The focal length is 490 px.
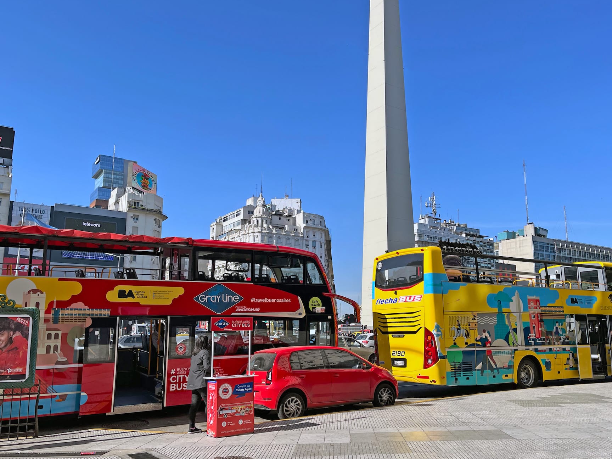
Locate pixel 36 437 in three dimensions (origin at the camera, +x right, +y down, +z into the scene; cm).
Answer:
(-483, 374, 877)

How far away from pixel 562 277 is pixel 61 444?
15.3m

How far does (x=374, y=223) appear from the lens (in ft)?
117

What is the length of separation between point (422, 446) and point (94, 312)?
280 inches

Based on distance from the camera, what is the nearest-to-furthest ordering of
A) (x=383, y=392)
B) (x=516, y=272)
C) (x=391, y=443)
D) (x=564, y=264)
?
(x=391, y=443), (x=383, y=392), (x=516, y=272), (x=564, y=264)

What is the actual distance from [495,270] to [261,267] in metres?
6.27

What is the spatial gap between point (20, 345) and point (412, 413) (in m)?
7.47

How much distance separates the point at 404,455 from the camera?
6497 millimetres

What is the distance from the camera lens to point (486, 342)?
1321 centimetres

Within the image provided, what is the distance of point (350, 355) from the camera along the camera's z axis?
423 inches

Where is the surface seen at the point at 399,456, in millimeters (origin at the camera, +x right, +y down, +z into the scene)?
(1267, 3074, 6456)

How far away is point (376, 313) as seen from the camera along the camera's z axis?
1414 cm

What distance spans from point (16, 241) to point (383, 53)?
2894cm

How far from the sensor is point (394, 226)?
34590mm

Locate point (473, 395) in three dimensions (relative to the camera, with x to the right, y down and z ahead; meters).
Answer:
(4.51, 4.47, 12.84)

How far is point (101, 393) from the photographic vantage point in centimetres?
1013

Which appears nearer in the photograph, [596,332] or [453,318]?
[453,318]

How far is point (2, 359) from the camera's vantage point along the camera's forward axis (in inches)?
329

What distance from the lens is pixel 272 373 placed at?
9581 mm

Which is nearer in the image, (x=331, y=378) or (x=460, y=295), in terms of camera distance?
(x=331, y=378)

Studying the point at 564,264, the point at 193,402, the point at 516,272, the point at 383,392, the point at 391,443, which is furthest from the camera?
the point at 564,264

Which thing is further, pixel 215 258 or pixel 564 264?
pixel 564 264

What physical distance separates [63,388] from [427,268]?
8699 millimetres
